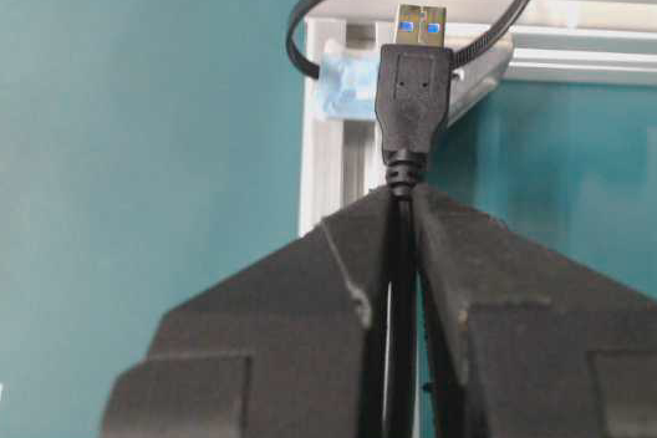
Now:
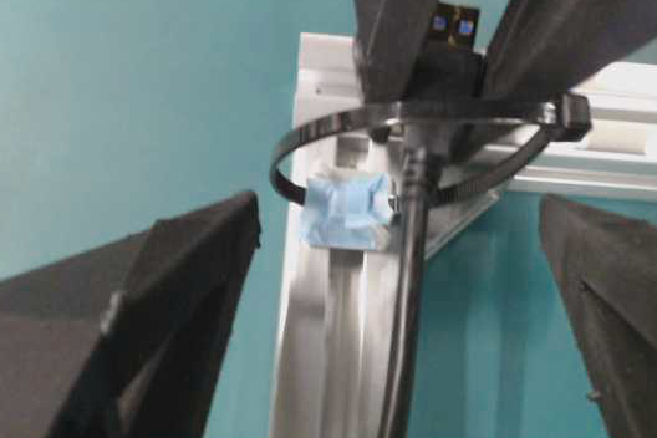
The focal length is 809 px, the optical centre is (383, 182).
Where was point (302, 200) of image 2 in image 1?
[317, 76]
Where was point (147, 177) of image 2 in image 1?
[173, 79]
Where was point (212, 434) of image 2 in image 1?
hidden
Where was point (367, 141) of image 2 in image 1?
[373, 26]
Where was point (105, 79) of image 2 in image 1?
out of view
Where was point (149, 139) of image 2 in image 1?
[173, 47]
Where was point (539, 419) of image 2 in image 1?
hidden
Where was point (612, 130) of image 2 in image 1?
[601, 11]
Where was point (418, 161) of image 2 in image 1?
moved
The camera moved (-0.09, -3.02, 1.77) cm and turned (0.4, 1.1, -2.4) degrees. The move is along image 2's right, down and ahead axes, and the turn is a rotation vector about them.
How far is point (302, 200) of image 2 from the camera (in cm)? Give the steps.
Same point in image 1: (317, 76)
Lens distortion: small
Without the rotation = (317, 76) rotated by (-0.4, -1.1, 2.4) degrees = (306, 79)
Shift in y = 79 - 200 = -121 px
Pixels from centre = 79 - 182 = -103 px
Depth = (focal length * move down - pixels from centre * move ahead) / shift = (809 * (-3.02) - (-103) * 1.77) / (-121) = (-2443.18 - (-182.31)) / (-121) = -2260.87 / (-121) = 18.7 cm
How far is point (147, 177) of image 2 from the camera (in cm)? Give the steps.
Same point in image 1: (173, 79)
Lens distortion: small
Without the rotation = (173, 79) rotated by (-0.4, -1.1, 2.4) degrees = (161, 75)
Shift in y = 75 - 177 = -102 px
Pixels from centre = 75 - 182 = -107 px
Depth = (focal length * move down - pixels from centre * move ahead) / shift = (809 * (-3.02) - (-107) * 1.77) / (-102) = (-2443.18 - (-189.39)) / (-102) = -2253.79 / (-102) = 22.1 cm
